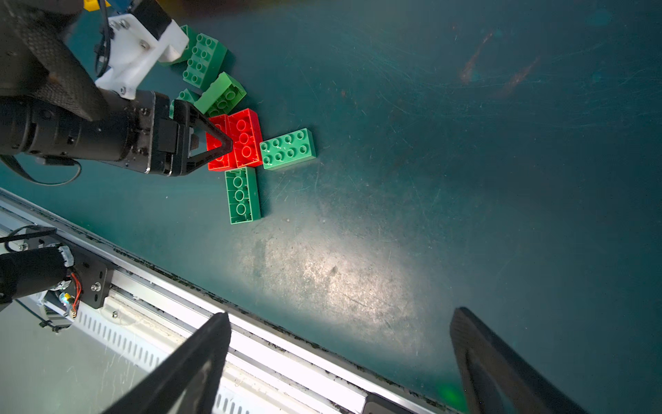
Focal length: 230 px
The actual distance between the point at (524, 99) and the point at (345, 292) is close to 27.0 centimeters.
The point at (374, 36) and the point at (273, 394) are 42.4 centimeters apart.
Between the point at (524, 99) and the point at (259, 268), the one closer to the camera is the point at (524, 99).
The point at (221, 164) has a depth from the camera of 29.6 centimeters.
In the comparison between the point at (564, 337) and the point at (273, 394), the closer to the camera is the point at (564, 337).
